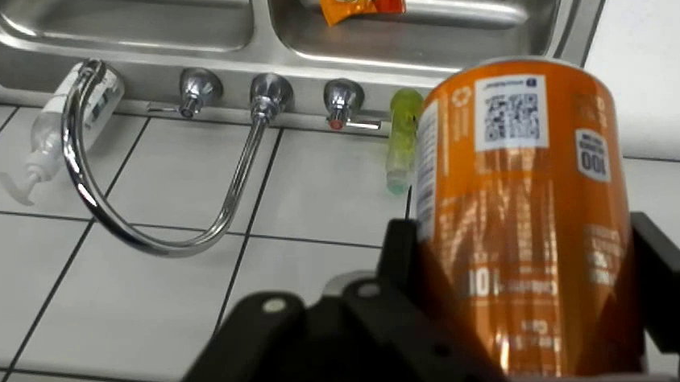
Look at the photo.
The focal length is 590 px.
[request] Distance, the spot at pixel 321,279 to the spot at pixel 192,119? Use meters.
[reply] Around 0.359 m
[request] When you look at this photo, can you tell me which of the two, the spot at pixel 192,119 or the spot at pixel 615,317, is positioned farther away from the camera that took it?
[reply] The spot at pixel 192,119
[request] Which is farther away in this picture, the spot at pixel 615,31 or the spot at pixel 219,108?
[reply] The spot at pixel 219,108
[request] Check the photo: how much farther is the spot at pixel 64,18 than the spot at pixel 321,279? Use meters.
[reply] Around 0.155 m
